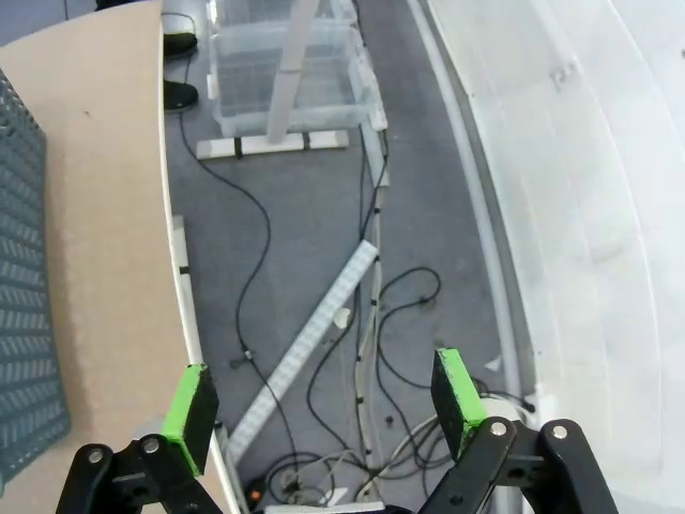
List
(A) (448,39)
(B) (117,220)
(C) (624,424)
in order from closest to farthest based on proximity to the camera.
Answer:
(B) (117,220) < (C) (624,424) < (A) (448,39)

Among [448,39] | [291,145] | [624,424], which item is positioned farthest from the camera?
[448,39]

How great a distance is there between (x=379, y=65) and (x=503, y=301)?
103.0cm

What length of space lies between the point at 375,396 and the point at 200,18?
1.565 m

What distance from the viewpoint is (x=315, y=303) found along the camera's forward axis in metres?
1.212

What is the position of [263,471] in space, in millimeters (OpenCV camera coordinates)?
(-243, 635, 1080)

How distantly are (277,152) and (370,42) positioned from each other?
660mm

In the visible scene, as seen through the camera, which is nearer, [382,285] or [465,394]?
[465,394]

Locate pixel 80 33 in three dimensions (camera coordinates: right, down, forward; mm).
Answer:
(-280, -249, 294)

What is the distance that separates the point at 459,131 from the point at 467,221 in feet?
1.207

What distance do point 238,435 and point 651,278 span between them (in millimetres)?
1242

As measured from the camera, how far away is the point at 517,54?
1.067m

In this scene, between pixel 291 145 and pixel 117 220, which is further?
pixel 291 145

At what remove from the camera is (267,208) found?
48.08 inches

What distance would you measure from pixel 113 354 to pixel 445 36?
5.523 ft

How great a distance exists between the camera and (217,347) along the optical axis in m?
1.125

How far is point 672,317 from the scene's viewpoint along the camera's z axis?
0.708 meters

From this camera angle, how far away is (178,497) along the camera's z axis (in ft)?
0.236

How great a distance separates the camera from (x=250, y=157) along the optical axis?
1.234 metres

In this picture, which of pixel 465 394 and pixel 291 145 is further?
pixel 291 145

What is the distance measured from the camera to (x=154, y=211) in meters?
0.290

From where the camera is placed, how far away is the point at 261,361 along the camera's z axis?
114.9 centimetres

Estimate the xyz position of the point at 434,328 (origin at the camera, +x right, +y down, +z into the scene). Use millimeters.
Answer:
(309, 207, 1281)
